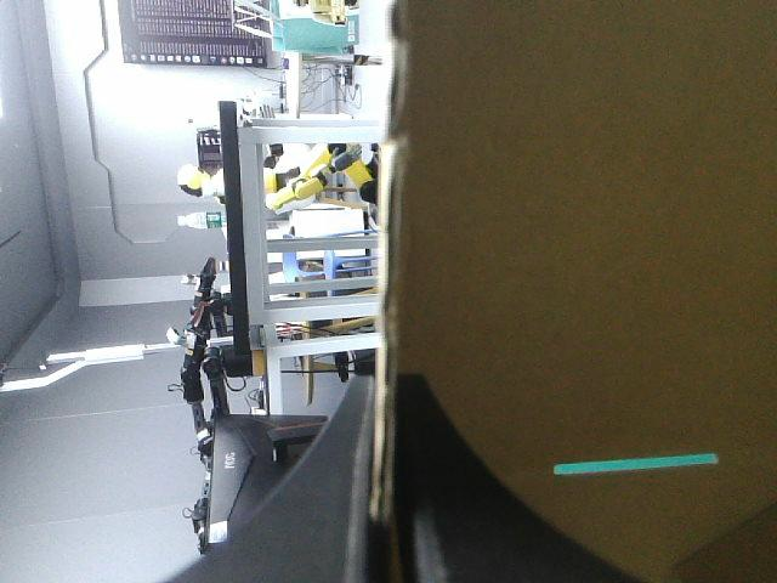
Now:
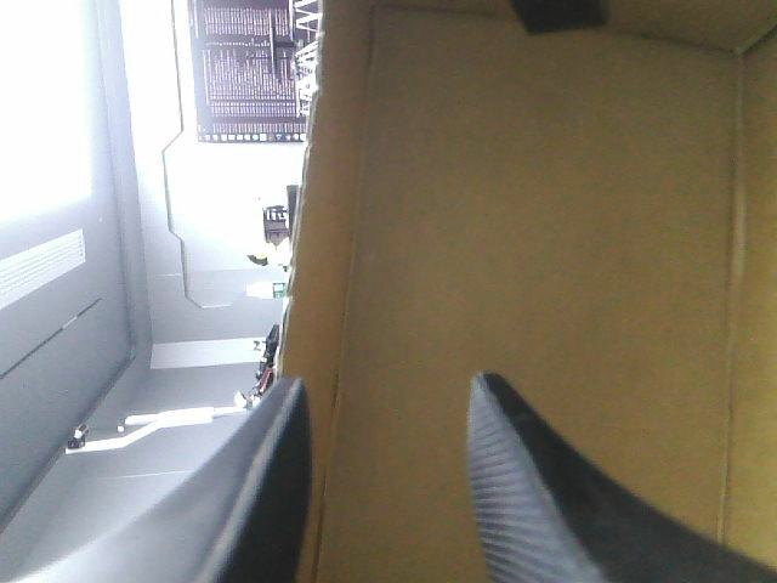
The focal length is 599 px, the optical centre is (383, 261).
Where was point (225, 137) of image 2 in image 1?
[153, 58]
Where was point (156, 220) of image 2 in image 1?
[79, 148]
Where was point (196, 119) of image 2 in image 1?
[121, 37]
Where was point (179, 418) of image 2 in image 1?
[107, 355]
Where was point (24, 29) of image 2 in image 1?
out of view
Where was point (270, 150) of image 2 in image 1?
[203, 72]
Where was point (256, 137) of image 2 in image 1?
[189, 59]
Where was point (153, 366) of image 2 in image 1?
[82, 304]
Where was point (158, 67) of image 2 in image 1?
out of view
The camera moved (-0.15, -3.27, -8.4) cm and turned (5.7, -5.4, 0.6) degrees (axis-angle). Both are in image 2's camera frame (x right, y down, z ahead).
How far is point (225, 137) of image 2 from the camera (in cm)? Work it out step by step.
Match in image 1: (153, 58)
Lens distortion: small
Without the rotation = (153, 58) rotated by (-5.7, 5.4, -0.6) degrees = (219, 130)
Disparity in y = 130 − 137 = -7 px, too small to triangulate
Estimated depth ≈ 504.0 cm
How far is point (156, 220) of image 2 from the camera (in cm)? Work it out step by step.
Match in image 1: (79, 148)
Lens distortion: small
Without the rotation = (79, 148) rotated by (-5.7, 5.4, -0.6) degrees = (150, 215)
Disparity in x = 150 − 156 = -6 px, too small to triangulate
Estimated depth ≈ 514.9 cm
